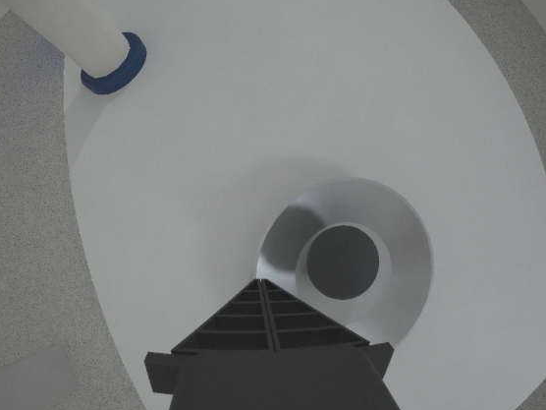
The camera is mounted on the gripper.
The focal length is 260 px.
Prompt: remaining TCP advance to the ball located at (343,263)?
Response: Around 2.0 cm

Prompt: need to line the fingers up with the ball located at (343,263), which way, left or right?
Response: Right

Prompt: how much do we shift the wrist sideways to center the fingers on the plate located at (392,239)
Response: 12.6 cm right

